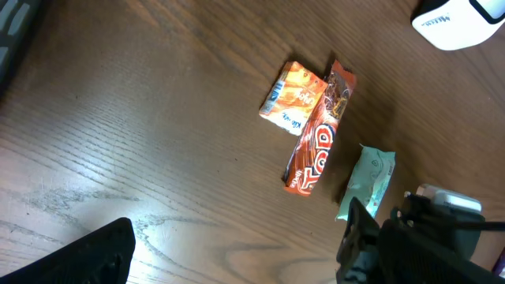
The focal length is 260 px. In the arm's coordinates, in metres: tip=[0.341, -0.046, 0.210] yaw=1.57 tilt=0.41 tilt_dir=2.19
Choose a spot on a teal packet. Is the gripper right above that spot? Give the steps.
Teal packet: at (372, 172)
Where the gripper would land: (189, 131)
Gap right in the picture ~ 0.250 m
Gap up in the picture ~ -0.065 m
Picture right, in the arm's axes = (cos(yaw), sin(yaw)) = (cos(1.57), sin(1.57)) = (0.001, 1.000)
Picture up, in the arm's axes = (-sin(yaw), cos(yaw)) = (-1.000, 0.001)
Move = gap right * picture right + gap up * picture up = 0.250 * (0.001, 1.000) + (-0.065) * (-1.000, 0.001) = (0.065, 0.250) m
New position = tip + move = (0.341, -0.046) + (0.065, 0.250) = (0.406, 0.204) m
Distance to move = sqrt(0.065**2 + 0.250**2) = 0.258 m
Lined up (within 0.02 m)? 0.258 >= 0.02, so no
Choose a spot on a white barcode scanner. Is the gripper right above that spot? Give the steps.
White barcode scanner: at (456, 23)
Where the gripper would land: (189, 131)
Gap right in the picture ~ 0.327 m
Gap up in the picture ~ 0.134 m
Picture right, in the arm's axes = (cos(yaw), sin(yaw)) = (cos(1.57), sin(1.57)) = (0.001, 1.000)
Picture up, in the arm's axes = (-sin(yaw), cos(yaw)) = (-1.000, 0.001)
Move = gap right * picture right + gap up * picture up = 0.327 * (0.001, 1.000) + 0.134 * (-1.000, 0.001) = (-0.134, 0.327) m
New position = tip + move = (0.341, -0.046) + (-0.134, 0.327) = (0.207, 0.281) m
Distance to move = sqrt((-0.134)**2 + 0.327**2) = 0.353 m
Lined up (within 0.02 m)? 0.353 >= 0.02, so no
